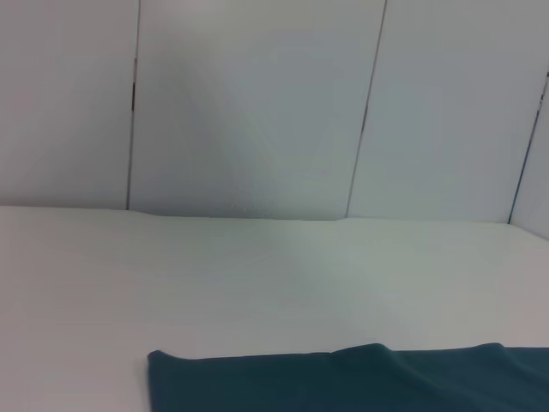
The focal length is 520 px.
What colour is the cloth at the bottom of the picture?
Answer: The cloth is a dark teal.
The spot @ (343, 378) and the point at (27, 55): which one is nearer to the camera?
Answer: spot @ (343, 378)
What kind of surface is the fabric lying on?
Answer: A plain, pale flat surface
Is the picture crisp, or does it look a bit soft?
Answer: It looks a bit soft, with little fine detail showing.
